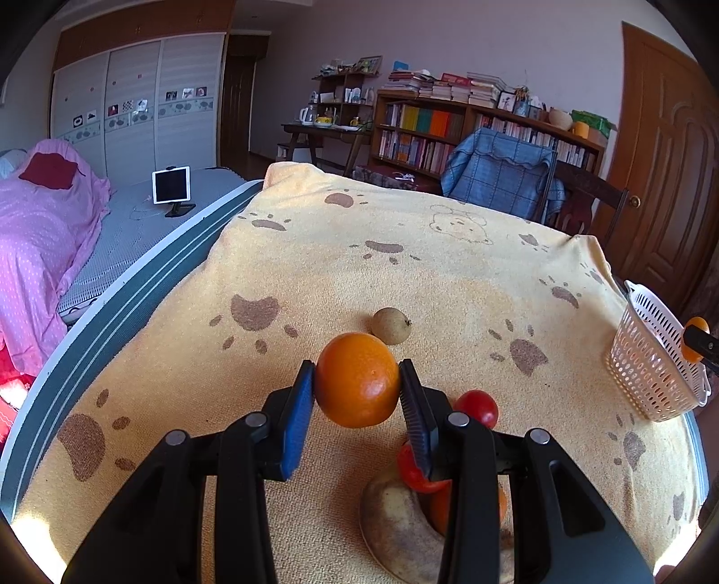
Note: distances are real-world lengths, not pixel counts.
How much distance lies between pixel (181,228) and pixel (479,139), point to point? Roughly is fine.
Best guess: 1387 mm.
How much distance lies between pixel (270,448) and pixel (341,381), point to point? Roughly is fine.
Best guess: 40 mm.
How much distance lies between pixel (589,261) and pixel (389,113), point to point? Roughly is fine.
Best guess: 1932 mm.
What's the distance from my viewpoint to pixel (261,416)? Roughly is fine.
Close to 77 mm.
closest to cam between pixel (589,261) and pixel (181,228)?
Closer: pixel (181,228)
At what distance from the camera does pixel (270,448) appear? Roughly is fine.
About 67 mm from the camera.
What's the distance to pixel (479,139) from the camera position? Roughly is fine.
1144 mm or so.
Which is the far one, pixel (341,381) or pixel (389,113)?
That's pixel (389,113).
